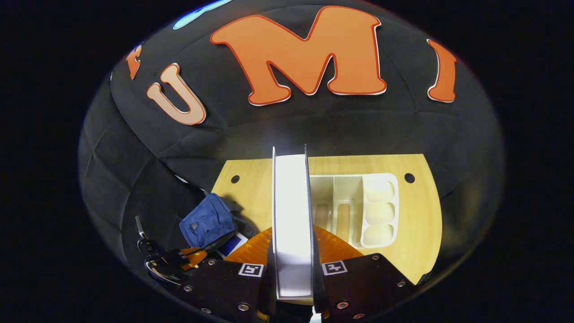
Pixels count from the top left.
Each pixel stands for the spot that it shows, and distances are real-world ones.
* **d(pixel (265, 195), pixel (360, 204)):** 40 centimetres.
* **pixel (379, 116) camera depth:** 35 centimetres.
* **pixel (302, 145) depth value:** 58 centimetres.
